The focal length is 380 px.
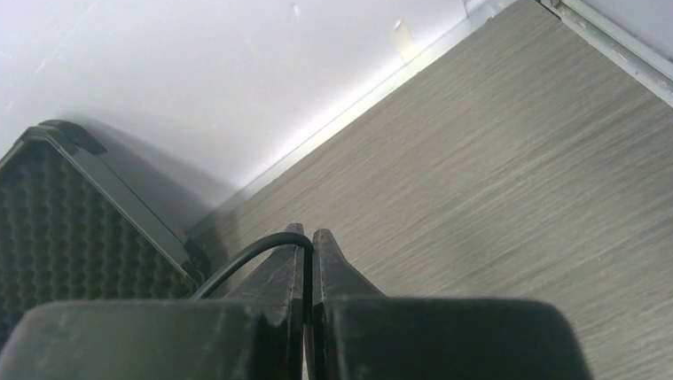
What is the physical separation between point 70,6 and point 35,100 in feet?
0.32

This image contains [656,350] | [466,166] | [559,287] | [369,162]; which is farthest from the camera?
[369,162]

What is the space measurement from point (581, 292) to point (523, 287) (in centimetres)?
3.4

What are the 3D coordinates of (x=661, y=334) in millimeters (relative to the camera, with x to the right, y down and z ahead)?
(189, 84, 231)

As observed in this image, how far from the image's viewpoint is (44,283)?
0.40 metres

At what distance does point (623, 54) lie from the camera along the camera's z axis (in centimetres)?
30.4

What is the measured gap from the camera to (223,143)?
42.5cm

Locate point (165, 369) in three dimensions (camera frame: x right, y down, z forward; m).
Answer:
(-0.014, 0.015, 0.030)

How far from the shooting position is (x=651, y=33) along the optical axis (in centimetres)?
28.4

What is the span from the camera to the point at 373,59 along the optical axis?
40.3cm

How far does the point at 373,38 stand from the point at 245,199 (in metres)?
0.24

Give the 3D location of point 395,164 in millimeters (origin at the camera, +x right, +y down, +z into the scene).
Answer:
(55, -24, 369)

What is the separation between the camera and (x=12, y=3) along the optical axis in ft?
0.86

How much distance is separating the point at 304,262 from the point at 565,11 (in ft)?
1.19

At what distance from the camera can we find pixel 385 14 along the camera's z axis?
36.6 centimetres

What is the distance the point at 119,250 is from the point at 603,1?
1.583ft

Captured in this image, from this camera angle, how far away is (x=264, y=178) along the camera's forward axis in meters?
0.47

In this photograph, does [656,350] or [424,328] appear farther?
[656,350]

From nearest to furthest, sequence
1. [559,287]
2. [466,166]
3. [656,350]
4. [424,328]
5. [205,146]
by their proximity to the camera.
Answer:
1. [424,328]
2. [656,350]
3. [559,287]
4. [466,166]
5. [205,146]

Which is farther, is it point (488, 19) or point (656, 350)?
point (488, 19)

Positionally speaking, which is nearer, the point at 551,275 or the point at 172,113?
the point at 551,275

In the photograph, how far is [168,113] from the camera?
37.4cm

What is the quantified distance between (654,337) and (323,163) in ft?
0.97
